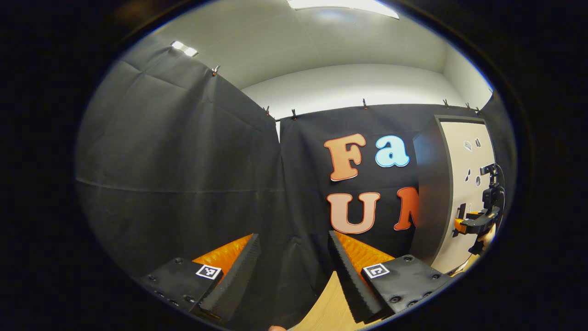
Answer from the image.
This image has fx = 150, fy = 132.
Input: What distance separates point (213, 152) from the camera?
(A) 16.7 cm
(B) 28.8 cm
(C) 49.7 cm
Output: C
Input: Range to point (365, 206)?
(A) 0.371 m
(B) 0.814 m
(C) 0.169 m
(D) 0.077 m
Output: B
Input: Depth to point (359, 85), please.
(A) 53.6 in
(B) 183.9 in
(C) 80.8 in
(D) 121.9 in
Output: A
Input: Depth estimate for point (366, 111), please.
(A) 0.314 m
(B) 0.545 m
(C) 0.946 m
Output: C
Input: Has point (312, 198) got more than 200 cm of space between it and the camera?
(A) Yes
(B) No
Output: B
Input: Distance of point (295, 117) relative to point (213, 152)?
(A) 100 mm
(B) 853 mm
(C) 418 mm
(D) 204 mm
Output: B
